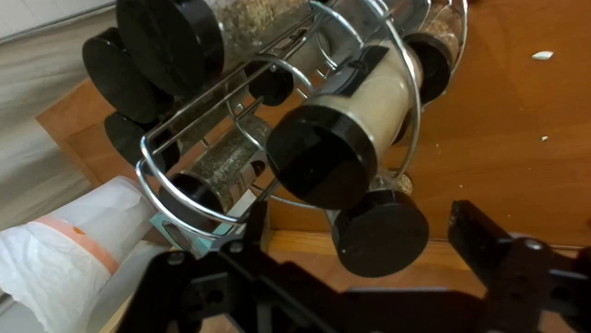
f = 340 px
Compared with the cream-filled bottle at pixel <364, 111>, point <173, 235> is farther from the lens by 44.7 cm.
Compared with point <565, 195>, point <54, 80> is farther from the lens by 97.1 cm.
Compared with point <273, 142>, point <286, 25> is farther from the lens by 3.4 cm.
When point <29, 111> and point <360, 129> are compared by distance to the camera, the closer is point <360, 129>.
